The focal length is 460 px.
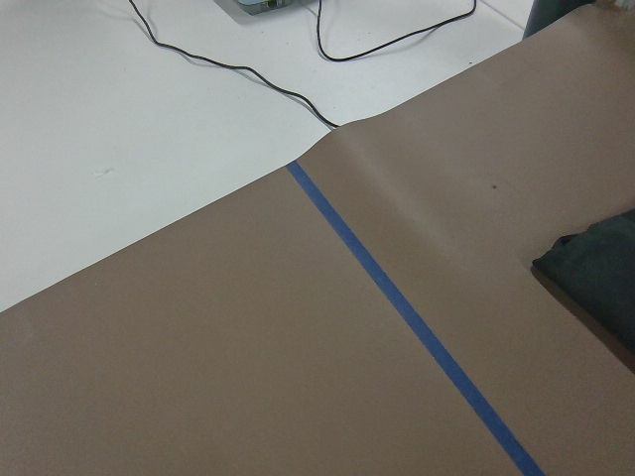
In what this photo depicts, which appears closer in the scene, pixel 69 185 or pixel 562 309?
pixel 562 309

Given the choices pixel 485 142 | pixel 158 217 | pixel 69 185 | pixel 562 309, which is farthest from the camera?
pixel 69 185

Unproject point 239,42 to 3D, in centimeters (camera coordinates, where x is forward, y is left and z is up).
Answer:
(65.1, 11.0, 28.0)

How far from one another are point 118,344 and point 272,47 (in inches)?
18.59

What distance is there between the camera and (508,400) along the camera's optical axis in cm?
28.4

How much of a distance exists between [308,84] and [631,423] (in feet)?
1.61

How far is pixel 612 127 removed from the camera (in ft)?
1.27

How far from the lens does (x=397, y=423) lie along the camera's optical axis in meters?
0.28

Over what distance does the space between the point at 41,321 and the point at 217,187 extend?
0.23 metres

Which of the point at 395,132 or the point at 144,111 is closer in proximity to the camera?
the point at 395,132

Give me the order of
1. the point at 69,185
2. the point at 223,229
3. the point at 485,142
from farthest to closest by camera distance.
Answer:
the point at 69,185
the point at 485,142
the point at 223,229

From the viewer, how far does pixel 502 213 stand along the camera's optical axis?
1.157 ft

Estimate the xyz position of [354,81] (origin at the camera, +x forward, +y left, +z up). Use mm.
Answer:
(593, -47, 204)

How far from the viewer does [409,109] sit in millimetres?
413

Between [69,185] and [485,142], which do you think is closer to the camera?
[485,142]

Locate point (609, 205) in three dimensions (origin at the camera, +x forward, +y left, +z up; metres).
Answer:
(0.349, -0.221, 0.027)

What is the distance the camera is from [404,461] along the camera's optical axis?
272mm

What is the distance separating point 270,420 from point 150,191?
1.078 feet

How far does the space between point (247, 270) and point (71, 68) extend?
0.50 m

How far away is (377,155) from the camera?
1.278 feet

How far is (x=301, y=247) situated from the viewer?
1.152 ft

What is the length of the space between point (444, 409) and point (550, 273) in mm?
124

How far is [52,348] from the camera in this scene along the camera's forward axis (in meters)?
0.33
